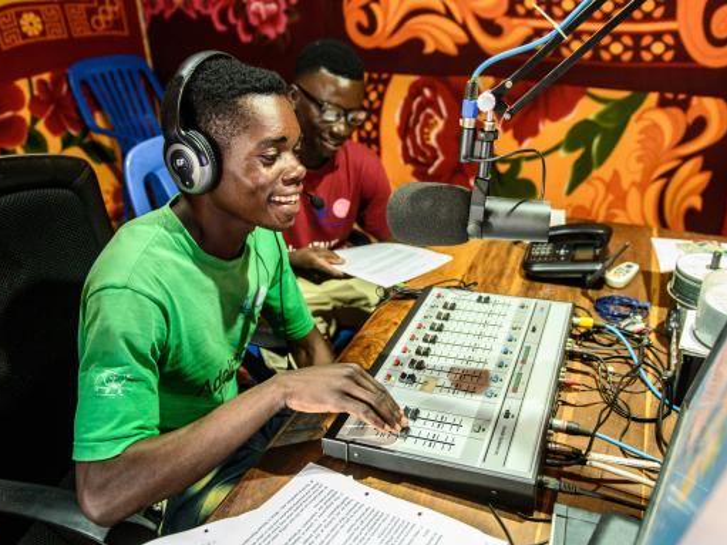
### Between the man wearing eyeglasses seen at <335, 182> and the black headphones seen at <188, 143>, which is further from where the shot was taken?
I'd go with the man wearing eyeglasses.

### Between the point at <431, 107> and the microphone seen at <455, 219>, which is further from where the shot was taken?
I'd go with the point at <431, 107>.

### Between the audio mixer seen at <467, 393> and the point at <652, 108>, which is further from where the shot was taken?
I'd go with the point at <652, 108>.

